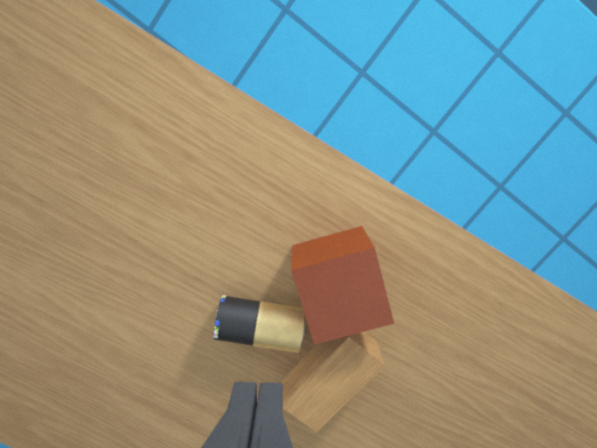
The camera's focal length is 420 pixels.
What's the camera's distance to the battery at (260, 324)?
1. 24 cm
2. 37 cm
1

How far do you reckon the block at (330, 377) is from the surface at (344, 224)?
1. 6 cm
2. 5 cm
3. 9 cm
4. 3 cm
3

How far is the surface at (366, 430) from me, looking through this camera?
1. 14 cm
2. 28 cm
3. 7 cm
4. 58 cm
2

Compare the surface at (85, 432) with the block at (330, 377): which one is closer to the camera?
1. the surface at (85, 432)
2. the block at (330, 377)
2

How far from the battery at (260, 324) is the surface at (85, 432)?
1. 28 cm
2. 16 cm
2

So is the surface at (344, 224) further from the camera than 10 cm, would you say?
1. No
2. Yes
2

What is the direct line distance between the surface at (584, 67) and the surface at (77, 163)?
1. 15 cm
2. 28 cm
2

Report the depth value at the surface at (584, 67).
1. 23 cm
2. 93 cm
3. 11 cm
4. 46 cm
1

